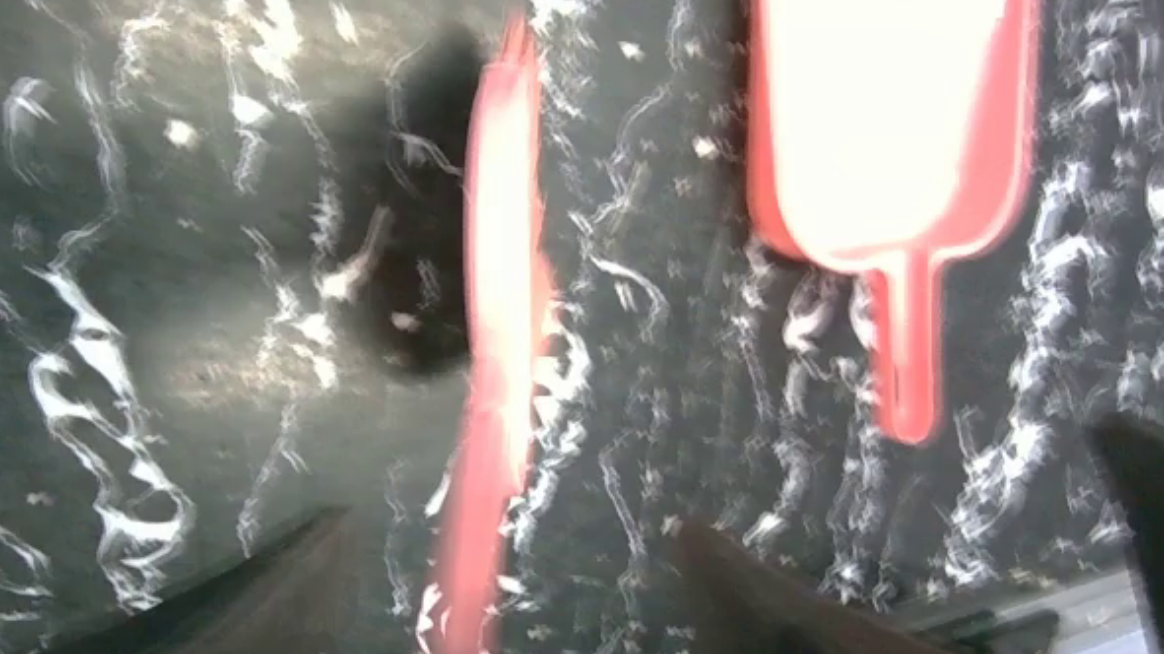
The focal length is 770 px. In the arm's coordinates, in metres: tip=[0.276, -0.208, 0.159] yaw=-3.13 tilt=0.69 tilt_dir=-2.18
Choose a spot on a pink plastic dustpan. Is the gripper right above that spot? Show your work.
Pink plastic dustpan: pixel (895, 62)
Where the gripper would land: (337, 363)
Offset right in the image ≈ 0.241 m
Offset up in the image ≈ 0.111 m
Image right, in the arm's axes = (cos(yaw), sin(yaw)) = (cos(-3.13), sin(-3.13)) = (-1.000, -0.012)
Image up, in the arm's axes = (-sin(yaw), cos(yaw)) = (0.012, -1.000)
Move = offset right × image right + offset up × image up = 0.241 × (-1.000, -0.012) + 0.111 × (0.012, -1.000) = (-0.240, -0.114) m
Goal = tip + move = (0.276, -0.208) + (-0.240, -0.114) = (0.036, -0.322) m
Distance to move = √((-0.240)² + (-0.114)²) = 0.266 m
Lined up (within 0.02 m)? 0.266 ≥ 0.02, so no
